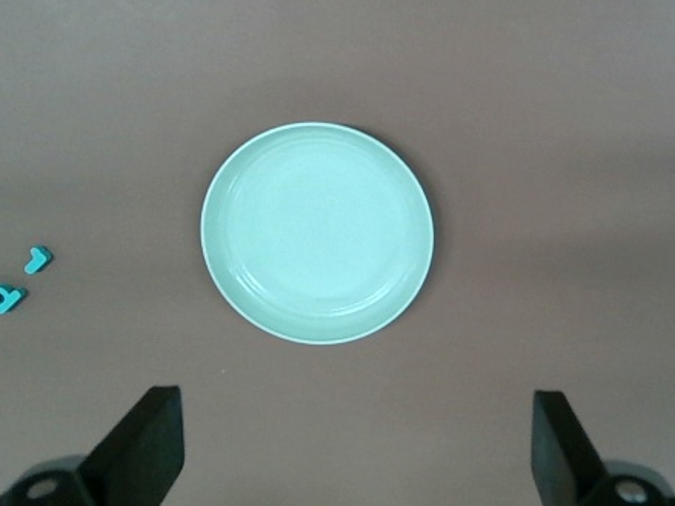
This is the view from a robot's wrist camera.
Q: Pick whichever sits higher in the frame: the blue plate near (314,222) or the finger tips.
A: The blue plate near (314,222)
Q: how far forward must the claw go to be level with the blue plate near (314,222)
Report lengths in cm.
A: 36.4
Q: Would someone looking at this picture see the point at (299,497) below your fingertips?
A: Yep
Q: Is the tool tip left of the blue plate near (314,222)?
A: Nope
